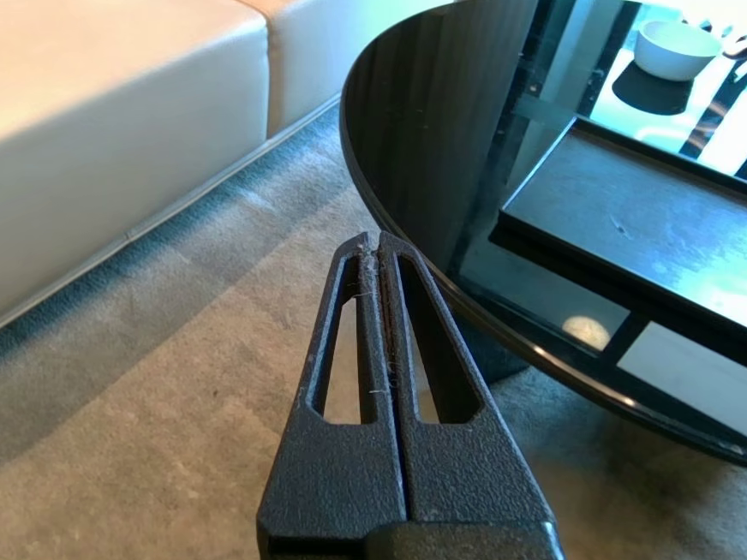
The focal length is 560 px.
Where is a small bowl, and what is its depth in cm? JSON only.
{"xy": [678, 48], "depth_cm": 84.9}
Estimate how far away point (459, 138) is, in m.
0.68
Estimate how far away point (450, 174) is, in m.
0.63
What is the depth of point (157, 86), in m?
0.84
